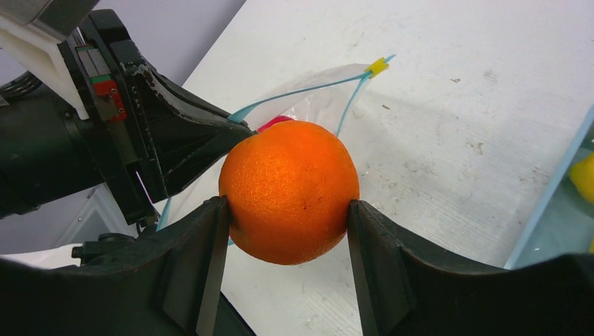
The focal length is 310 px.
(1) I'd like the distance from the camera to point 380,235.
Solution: Approximately 10 cm
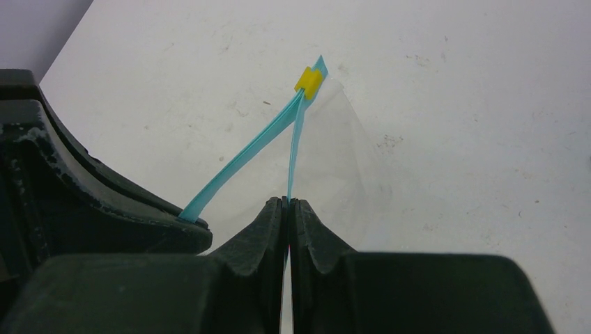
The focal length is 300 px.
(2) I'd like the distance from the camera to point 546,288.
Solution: Approximately 37 cm
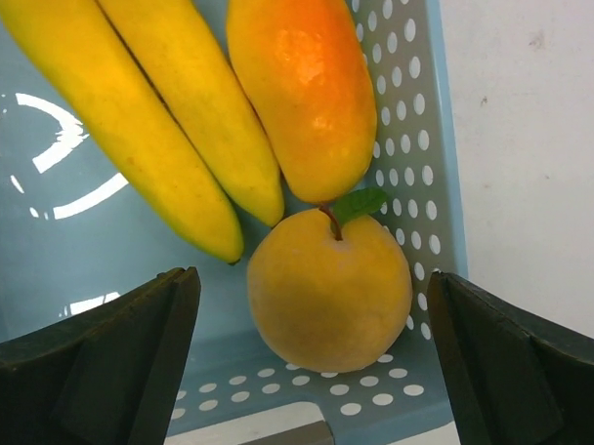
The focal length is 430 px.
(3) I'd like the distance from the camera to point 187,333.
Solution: Approximately 14 cm
